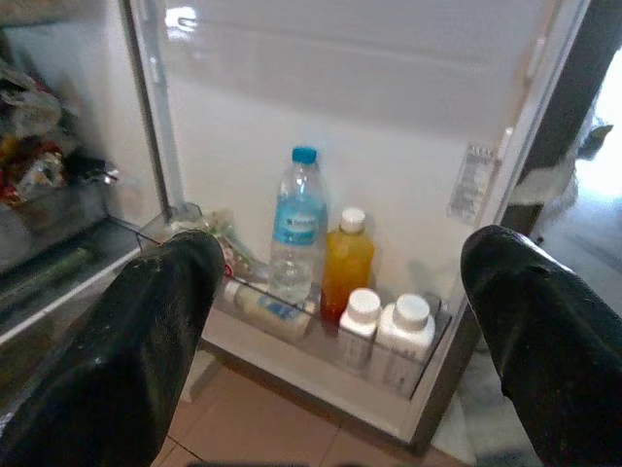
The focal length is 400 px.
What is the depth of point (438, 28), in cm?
37.5
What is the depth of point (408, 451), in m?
0.754
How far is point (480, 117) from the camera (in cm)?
40.0
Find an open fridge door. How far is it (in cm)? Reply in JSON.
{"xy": [341, 88], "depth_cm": 44.9}
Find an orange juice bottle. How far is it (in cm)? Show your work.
Pixel: (347, 263)
Opposite edges: (324, 262), (373, 267)
Size in pixels = sqrt((373 - 324)^2 + (267 - 262)^2) = 49 px
True size ≈ 6.2 cm
Depth = focal length * true size / size in pixels = 400 * 6.2 / 49 = 50.6 cm
